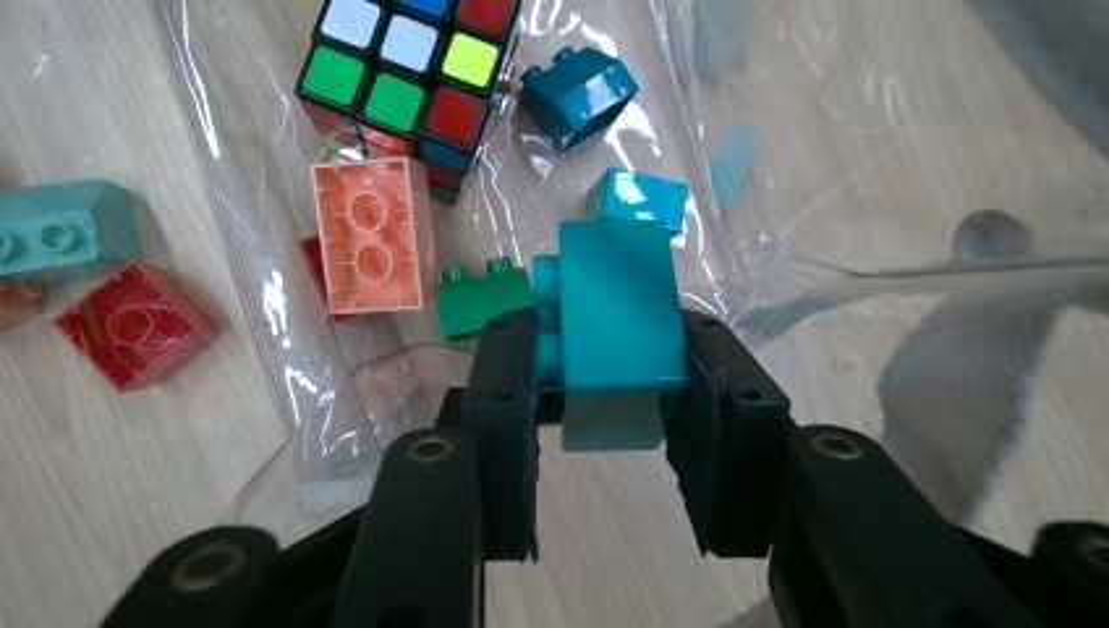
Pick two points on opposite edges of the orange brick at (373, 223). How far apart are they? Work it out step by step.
Physical span ≈ 4.8 cm
Edge pixels: (368, 161), (381, 310)
Apparent span = √((381 - 368)² + (310 - 161)²) = 150 px
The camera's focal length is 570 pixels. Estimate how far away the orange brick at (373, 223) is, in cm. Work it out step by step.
Distance = focal length × physical span / apparent span = 570 × 4.8 / 150 = 18.2 cm
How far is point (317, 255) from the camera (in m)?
0.198
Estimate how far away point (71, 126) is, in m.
0.205
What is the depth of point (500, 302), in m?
0.185
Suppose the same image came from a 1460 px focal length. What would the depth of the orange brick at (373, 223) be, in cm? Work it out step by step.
Distance = focal length × physical span / apparent span = 1460 × 4.8 / 150 = 46.7 cm
